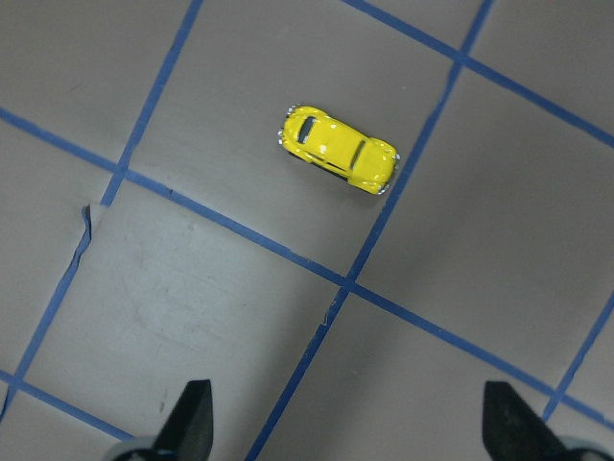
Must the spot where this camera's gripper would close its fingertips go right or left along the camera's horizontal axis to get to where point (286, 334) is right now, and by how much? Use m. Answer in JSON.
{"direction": "left", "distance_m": 0.035}

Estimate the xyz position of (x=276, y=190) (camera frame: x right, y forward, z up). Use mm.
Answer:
(-31, 427, 40)

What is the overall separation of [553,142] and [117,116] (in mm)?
414

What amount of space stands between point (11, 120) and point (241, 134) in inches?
8.44

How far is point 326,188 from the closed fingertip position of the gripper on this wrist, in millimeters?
286

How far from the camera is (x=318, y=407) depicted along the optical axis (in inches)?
17.58

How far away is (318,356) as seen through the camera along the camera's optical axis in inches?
17.39

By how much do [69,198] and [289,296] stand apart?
0.23 m

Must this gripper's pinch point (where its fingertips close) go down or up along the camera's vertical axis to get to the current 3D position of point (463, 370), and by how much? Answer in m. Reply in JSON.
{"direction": "down", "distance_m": 0.081}

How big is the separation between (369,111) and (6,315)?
40.2cm

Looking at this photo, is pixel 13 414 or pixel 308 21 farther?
pixel 13 414

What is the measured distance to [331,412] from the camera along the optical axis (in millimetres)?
447

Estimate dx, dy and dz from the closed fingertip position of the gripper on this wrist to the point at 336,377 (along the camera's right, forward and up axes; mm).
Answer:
(14, 284, -88)

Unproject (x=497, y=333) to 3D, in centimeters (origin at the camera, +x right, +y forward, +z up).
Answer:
(18.7, 44.3, -10.1)

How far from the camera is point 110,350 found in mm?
436

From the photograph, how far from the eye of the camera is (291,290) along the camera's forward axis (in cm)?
43.5

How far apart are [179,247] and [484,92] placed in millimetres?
325

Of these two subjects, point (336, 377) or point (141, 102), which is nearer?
point (141, 102)

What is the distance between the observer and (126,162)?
420 millimetres

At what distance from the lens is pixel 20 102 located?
0.41 meters

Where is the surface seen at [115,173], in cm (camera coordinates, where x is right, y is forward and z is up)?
(-18.3, 42.0, 5.6)

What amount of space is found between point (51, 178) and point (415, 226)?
1.149ft

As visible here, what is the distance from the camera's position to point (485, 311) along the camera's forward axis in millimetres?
441

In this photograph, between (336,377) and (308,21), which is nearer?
(308,21)

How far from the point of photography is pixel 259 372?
0.44m
